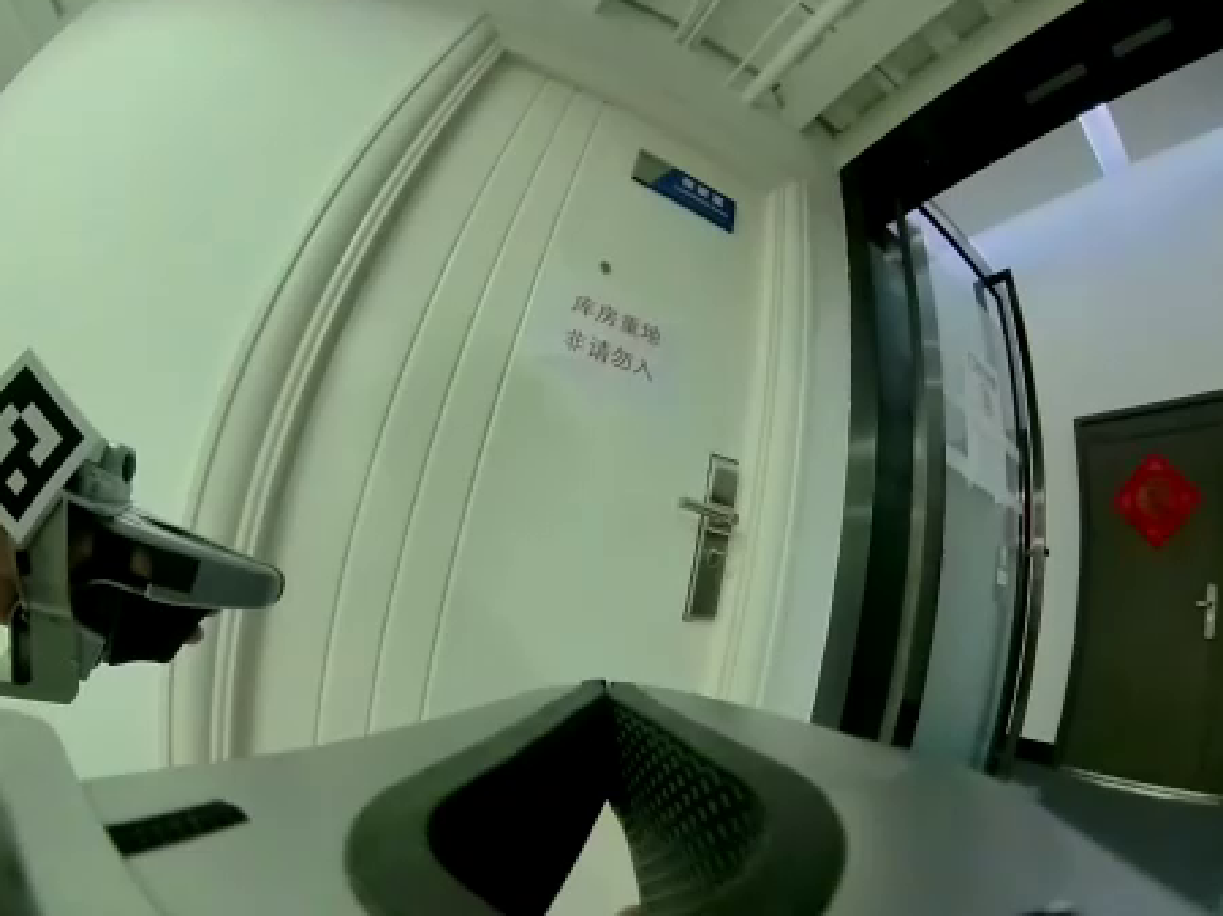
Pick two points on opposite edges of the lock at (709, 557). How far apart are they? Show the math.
Physical size ≈ 30.6 cm
Endpoints: (709, 463), (709, 621)
Apparent size = 621 − 463 = 158 px
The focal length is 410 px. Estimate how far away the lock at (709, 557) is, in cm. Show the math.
Depth = focal length × physical size / apparent size = 410 × 30.6 / 158 = 79.4 cm
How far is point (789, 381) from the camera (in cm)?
83.6
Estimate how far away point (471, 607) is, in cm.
60.5
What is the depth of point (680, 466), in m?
0.766
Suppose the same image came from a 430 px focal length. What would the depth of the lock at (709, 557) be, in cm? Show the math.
Depth = focal length × physical size / apparent size = 430 × 30.6 / 158 = 83.3 cm
